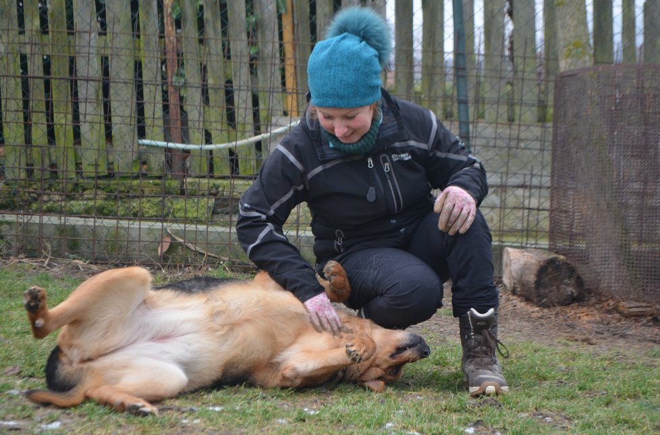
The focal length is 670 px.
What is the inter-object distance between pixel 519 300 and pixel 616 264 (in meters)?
0.95

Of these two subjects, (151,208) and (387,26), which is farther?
(151,208)

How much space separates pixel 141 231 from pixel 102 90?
1.62 meters

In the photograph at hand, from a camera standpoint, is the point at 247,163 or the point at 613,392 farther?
the point at 247,163

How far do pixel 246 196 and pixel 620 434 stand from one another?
2.31 meters

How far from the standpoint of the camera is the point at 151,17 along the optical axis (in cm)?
727

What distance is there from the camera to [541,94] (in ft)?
24.5

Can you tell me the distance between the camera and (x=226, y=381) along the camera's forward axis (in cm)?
379

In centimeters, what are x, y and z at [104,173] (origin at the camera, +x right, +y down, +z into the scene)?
(-248, -49, 733)

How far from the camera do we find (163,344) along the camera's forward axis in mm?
3762

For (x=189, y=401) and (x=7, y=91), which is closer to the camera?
(x=189, y=401)

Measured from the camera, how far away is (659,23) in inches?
284

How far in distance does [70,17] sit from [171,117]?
1.65 m

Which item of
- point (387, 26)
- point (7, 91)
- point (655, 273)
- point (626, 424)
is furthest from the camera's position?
point (7, 91)

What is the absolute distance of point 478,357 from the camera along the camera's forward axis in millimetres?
3799

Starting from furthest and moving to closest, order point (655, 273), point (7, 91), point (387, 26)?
point (7, 91)
point (655, 273)
point (387, 26)

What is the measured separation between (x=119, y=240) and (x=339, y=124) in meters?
4.05

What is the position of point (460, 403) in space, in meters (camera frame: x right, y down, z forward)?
(0.67, 0.96, 3.43)

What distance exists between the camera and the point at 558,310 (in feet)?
19.7

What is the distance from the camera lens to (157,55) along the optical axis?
7156mm

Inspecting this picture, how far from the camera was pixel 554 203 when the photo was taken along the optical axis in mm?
6465

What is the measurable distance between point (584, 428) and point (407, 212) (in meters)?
1.59

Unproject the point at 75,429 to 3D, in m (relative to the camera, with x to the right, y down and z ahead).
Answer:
(-1.11, 0.92, 2.90)
